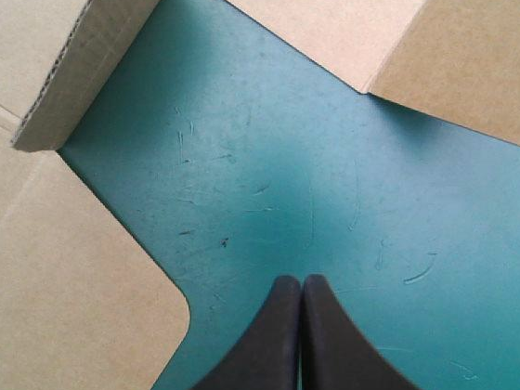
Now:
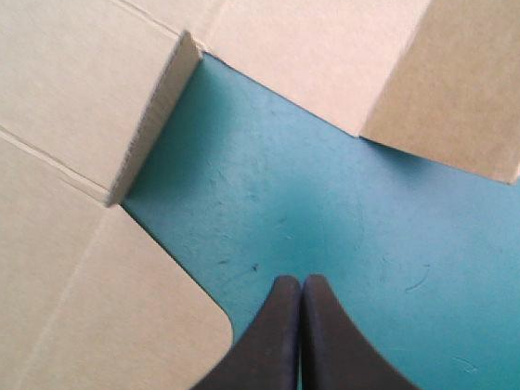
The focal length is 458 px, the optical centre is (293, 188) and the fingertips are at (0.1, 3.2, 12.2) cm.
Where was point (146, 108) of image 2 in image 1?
[81, 12]
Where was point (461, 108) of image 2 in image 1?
[506, 62]
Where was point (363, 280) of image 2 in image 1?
[354, 266]
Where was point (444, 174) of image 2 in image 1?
[465, 146]
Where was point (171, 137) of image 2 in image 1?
[131, 75]
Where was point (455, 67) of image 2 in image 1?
[501, 11]
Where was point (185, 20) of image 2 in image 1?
out of view
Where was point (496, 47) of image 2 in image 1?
out of view
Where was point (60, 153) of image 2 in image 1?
out of view
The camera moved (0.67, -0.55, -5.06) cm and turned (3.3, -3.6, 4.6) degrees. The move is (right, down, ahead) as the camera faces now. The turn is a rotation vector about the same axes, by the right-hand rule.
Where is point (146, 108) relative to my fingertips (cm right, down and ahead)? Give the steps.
Same point in image 1: (81, 12)
Lens distortion: small
Without the rotation = (81, 12) rotated by (-3.3, 3.6, -4.6) degrees = (107, 61)
Disparity in y = 61 - 108 = -47 px
Pixels from centre = 61 - 188 = -127 px
Depth = (focal length * move down - pixels from centre * move ahead) / disparity = (458 * (-0.55) - (-127) * (-5.06)) / (-47) = (-251.9 - 642.62) / (-47) = -894.52 / (-47) = 19.0 cm
Right of the camera = (x - centre x) * depth / focal length = (146 - 293) * 19.0 / 458 = -6.1 cm
Down from the camera = (y - centre y) * depth / focal length = (108 - 188) * 19.0 / 458 = -3.3 cm
Offset = (right, down, depth) - fingertips = (-6.1, -3.3, 19.0) - (0.1, 3.2, 12.2) = (-6.2, -6.5, 6.8) cm
Between the fingers? no
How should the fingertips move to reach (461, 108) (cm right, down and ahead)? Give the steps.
Same point in image 1: (506, 62)
Lens distortion: small
Without the rotation = (506, 62) rotated by (-3.3, 3.6, -4.6) degrees = (528, 69)
Disparity in x = 528 - 461 = 67 px
Pixels from centre = 528 - 293 = 235 px
Depth = (focal length * move right - pixels from centre * move ahead) / disparity = (458 * 0.67 - 235 * (-5.06)) / 67 = (306.86 - (-1189.1)) / 67 = 1495.96 / 67 = 22.3 cm
Right of the camera = (x - centre x) * depth / focal length = (461 - 293) * 22.3 / 458 = 8.2 cm
Down from the camera = (y - centre y) * depth / focal length = (108 - 188) * 22.3 / 458 = -3.9 cm
Offset = (right, down, depth) - fingertips = (8.2, -3.9, 22.3) - (0.1, 3.2, 12.2) = (8.1, -7.1, 10.1) cm
Between the fingers? no
